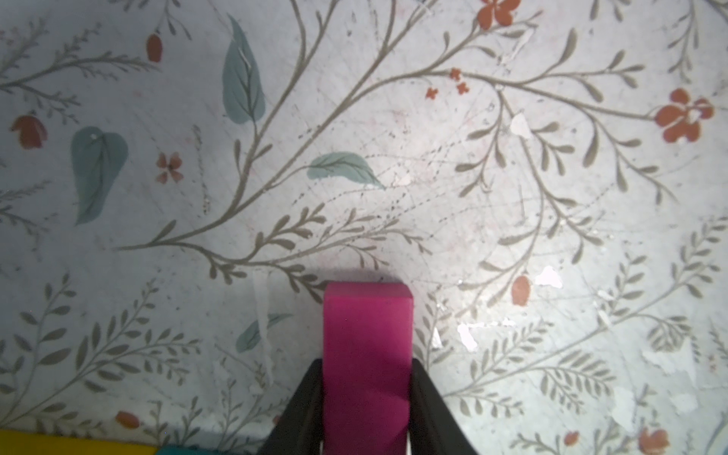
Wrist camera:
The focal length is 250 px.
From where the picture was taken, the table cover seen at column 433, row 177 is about 0.091 metres away.
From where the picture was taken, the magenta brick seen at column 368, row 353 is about 0.080 metres away.
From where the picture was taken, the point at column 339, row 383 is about 0.081 metres away.
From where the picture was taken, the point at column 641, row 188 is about 0.092 metres away.
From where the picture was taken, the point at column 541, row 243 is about 0.094 metres away.
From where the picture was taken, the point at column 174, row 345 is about 0.096 metres away.
